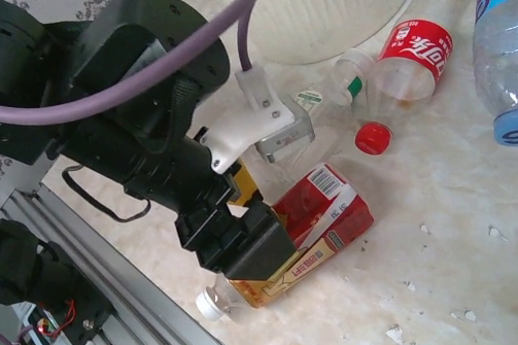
[request] For reaching the red cap at (x=372, y=140), does the bottle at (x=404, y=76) go up or down in the picture?
[reply] down
[request] At a 1.9 cm opening, is the red cap at (x=372, y=140) narrow enough for the gripper fingers?
[reply] no
[request] Assuming the camera doesn't move, which way should the bottle be pushed sideways so it sits in the horizontal centre of the image?
[reply] left
